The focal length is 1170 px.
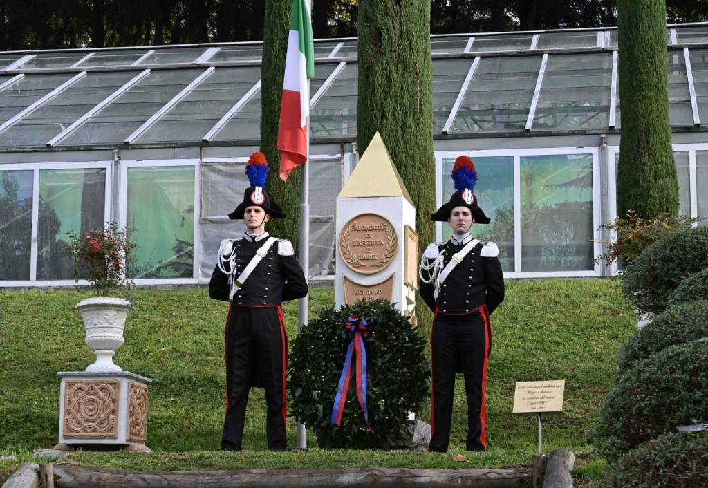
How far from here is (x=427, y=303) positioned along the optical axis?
26.0 feet

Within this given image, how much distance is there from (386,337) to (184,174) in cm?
822

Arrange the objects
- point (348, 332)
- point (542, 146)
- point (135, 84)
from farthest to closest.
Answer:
point (135, 84) → point (542, 146) → point (348, 332)

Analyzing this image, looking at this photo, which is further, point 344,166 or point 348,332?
point 344,166

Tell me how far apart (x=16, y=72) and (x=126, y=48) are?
8.41ft

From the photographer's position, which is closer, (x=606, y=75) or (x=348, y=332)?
(x=348, y=332)

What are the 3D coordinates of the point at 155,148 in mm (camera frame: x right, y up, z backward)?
(-2615, 1251, -15336)

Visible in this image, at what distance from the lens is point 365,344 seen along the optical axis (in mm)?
7602

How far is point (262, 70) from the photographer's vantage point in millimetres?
12867

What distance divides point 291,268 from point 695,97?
9.11 m

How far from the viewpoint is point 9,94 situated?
18.3m

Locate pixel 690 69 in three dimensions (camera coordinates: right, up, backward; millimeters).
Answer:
(4837, 2511, -16766)

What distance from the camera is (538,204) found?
1464 centimetres

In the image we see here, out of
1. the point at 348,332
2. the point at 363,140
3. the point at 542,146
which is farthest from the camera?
the point at 542,146

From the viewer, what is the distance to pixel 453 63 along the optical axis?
1836cm

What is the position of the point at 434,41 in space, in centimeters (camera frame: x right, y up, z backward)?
(140, 353, -2033)

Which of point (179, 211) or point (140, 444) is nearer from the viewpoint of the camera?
point (140, 444)

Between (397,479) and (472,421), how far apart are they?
160cm

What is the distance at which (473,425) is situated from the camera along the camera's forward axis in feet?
24.2

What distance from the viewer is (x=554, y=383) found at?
23.8ft

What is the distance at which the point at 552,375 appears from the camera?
1052 centimetres

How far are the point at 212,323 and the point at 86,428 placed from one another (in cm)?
408

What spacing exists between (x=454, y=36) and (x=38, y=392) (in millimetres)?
12212
